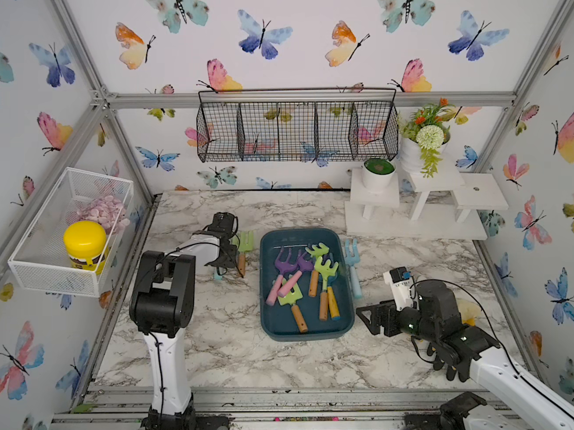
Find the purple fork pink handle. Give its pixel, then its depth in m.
(283, 267), 1.034 m
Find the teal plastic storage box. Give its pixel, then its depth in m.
(279, 322), 0.916 m
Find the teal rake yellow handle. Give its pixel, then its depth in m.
(334, 311), 0.928 m
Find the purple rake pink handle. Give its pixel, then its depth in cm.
(304, 263), 103.9 cm
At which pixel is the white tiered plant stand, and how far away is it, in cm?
(419, 207), 109.3 cm
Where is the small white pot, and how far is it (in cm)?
(378, 173), 97.4 cm
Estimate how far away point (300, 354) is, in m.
0.875
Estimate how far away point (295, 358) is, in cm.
86.8
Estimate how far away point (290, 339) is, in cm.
89.2
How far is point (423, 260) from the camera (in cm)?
106.4
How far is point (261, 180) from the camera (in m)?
1.254
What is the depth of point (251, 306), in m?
0.957
